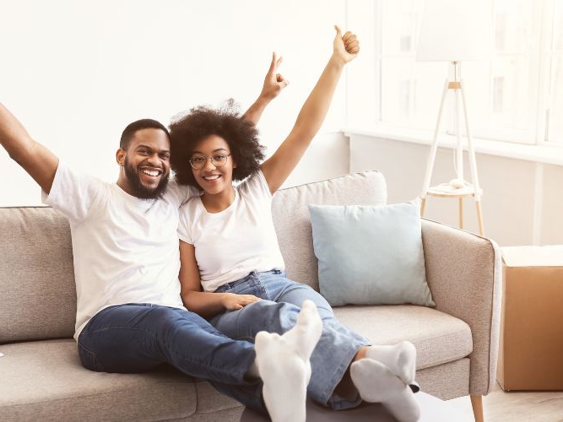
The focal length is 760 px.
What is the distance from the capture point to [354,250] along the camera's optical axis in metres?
2.51

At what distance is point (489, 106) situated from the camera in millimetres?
3916

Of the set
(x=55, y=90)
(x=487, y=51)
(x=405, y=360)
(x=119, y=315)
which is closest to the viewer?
(x=405, y=360)

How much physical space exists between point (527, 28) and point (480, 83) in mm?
419

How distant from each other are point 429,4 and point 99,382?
221cm

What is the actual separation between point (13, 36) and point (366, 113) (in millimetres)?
2226

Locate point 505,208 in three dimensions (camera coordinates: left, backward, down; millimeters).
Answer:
(-1059, -3597, -14)

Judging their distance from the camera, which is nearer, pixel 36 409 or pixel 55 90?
pixel 36 409

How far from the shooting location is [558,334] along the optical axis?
2.66 m

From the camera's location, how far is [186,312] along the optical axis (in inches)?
80.6

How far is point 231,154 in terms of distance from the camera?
2.44m

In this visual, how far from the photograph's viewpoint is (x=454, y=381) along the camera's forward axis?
2334 millimetres

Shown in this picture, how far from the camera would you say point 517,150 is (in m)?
3.49

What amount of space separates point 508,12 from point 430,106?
79 cm

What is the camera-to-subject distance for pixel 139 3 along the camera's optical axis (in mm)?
4285

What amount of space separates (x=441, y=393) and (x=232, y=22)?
2.92 meters

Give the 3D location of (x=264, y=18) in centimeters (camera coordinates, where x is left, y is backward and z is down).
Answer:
(10, -467, -118)

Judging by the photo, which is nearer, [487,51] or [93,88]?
[487,51]

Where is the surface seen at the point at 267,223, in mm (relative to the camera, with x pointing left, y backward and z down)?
(45, -2365, 38)

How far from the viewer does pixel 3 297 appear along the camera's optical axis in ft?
7.30

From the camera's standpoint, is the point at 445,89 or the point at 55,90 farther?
the point at 55,90

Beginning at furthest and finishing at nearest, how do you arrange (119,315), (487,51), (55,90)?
1. (55,90)
2. (487,51)
3. (119,315)

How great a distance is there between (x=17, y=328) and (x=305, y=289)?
862mm
